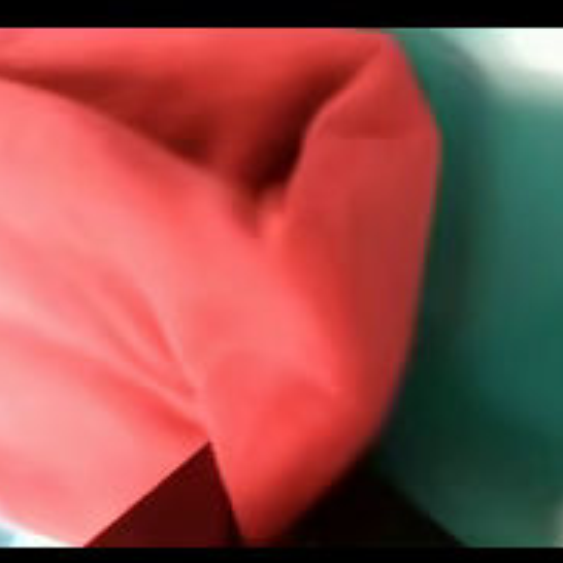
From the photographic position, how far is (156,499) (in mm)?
117

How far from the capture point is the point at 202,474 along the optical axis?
0.421ft

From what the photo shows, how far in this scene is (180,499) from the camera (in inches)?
4.60

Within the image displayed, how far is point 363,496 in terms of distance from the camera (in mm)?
118

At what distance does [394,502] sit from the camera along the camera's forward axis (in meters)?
0.116

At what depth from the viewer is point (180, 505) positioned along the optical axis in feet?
0.376

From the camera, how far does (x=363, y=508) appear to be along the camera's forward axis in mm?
114
